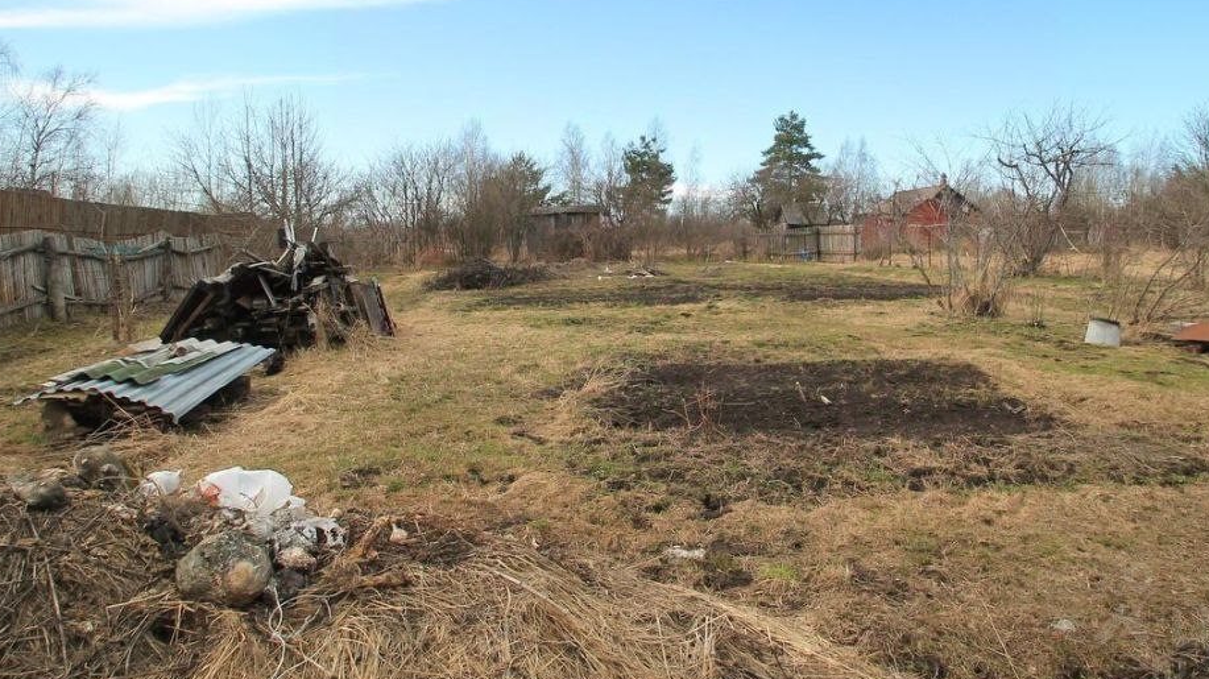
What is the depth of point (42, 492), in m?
2.953
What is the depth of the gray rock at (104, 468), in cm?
371.3
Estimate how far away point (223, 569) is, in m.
2.842
